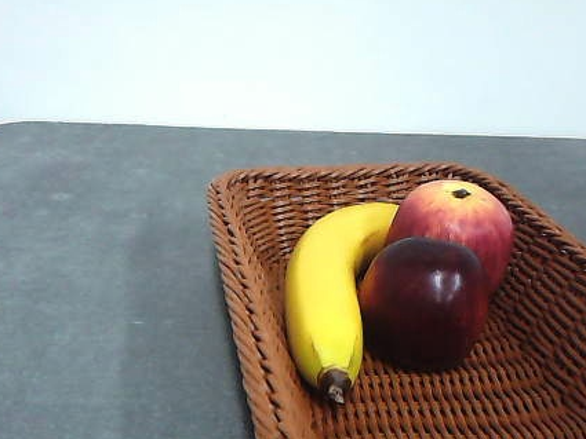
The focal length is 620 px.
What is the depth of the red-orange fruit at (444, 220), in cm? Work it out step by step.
Actual size ≈ 6.8 cm
Edge pixels: (402, 199), (509, 254)
Size in the image = sqrt((509 - 402)^2 + (254 - 199)^2) = 120 px
Depth = focal length * actual size / size in the image = 620 * 6.8 / 120 = 35.1 cm
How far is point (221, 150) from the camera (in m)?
0.678
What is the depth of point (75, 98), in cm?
72.3
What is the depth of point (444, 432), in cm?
30.1
